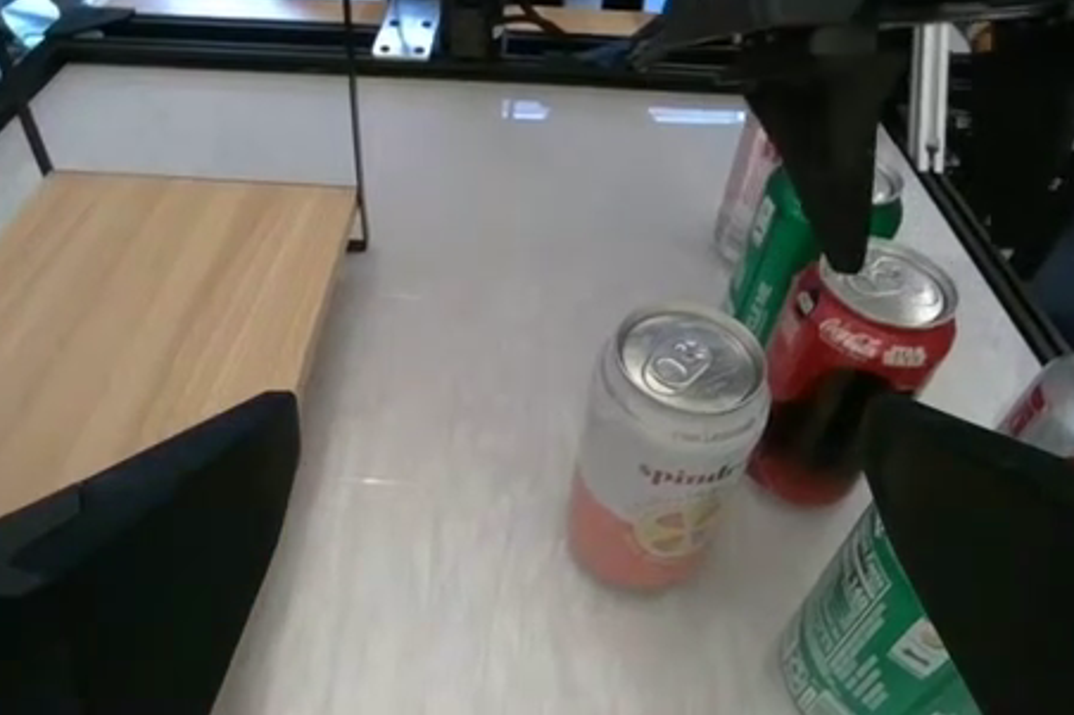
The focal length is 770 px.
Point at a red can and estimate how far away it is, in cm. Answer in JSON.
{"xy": [866, 333], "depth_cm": 29.5}
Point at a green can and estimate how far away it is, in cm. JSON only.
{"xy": [866, 661], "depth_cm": 25.6}
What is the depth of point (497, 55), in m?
0.692
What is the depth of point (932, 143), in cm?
60.0
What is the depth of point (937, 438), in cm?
8.9
